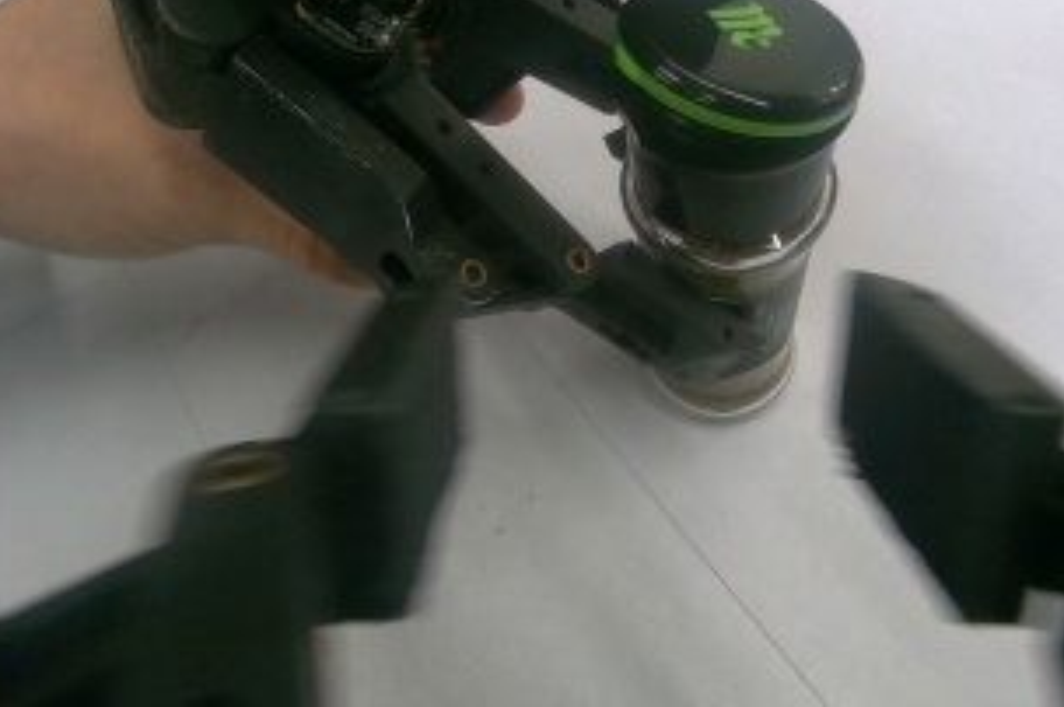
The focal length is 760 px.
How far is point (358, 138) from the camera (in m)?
0.12
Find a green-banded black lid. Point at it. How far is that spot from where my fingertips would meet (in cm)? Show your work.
Where the fingertips would meet: pixel (643, 330), depth ≈ 11.2 cm
Green-banded black lid: pixel (736, 50), depth ≈ 11.8 cm
Forward = object depth - fingertip depth = 11.8 - 11.2 = 0.6 cm
Right of the fingertips ≈ 1.5 cm
Down from the fingertips ≈ -4.3 cm
Distance = sqrt(forward^2 + right^2 + down^2) = sqrt(0.6^2 + 1.5^2 + (-4.3)^2) = 4.6 cm
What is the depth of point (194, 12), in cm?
10.8
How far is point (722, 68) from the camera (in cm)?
11.6
